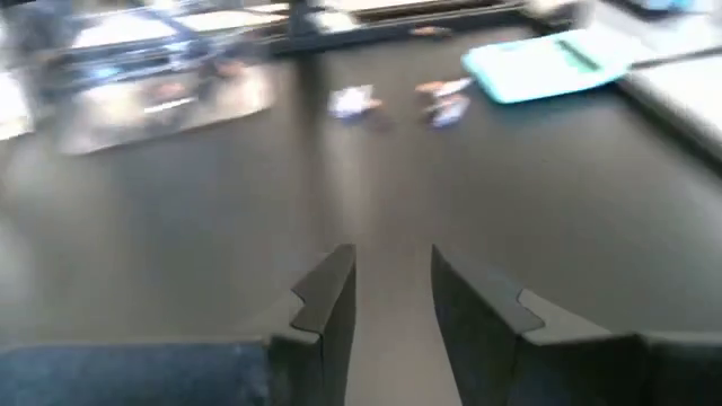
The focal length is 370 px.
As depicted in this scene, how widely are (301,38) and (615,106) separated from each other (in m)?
0.426

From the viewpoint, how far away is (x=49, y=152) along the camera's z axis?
16.13 inches

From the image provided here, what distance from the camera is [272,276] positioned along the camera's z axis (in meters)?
0.299

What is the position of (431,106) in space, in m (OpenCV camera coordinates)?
(0.088, -0.118, 0.445)

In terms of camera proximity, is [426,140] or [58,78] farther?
[58,78]

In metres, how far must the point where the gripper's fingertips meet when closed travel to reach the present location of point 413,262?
0.201

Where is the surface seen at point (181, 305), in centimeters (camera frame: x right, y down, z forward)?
(-13.9, 7.9, 28.5)

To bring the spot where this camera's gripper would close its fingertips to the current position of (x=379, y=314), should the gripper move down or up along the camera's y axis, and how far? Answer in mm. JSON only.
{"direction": "down", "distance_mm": 65}

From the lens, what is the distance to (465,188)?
0.358 m

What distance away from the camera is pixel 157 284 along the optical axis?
0.297m

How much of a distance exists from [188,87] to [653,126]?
1.873 ft

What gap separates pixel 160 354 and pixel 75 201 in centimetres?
41.9

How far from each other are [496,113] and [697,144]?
0.203 meters

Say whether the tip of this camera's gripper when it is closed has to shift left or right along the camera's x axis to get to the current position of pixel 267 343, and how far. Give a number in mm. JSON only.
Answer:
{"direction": "left", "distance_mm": 19}

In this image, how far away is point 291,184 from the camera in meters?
0.366

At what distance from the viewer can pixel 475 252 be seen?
0.310m

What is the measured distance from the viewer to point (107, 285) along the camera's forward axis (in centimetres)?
29.8

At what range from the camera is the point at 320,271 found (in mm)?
84

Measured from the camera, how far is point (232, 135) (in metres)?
0.418

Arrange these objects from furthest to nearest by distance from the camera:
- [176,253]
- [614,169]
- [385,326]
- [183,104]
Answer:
[183,104]
[614,169]
[176,253]
[385,326]

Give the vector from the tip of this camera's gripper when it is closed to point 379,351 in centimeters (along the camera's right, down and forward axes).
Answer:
(0.4, 8.6, 14.9)

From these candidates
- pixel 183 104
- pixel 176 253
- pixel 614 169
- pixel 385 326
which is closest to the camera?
pixel 385 326

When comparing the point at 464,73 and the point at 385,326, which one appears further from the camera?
the point at 464,73

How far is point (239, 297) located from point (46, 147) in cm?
32.4

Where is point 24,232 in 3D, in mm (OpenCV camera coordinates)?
(-310, 27, 336)

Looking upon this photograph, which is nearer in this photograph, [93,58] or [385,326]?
[385,326]

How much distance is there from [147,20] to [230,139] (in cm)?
21.7
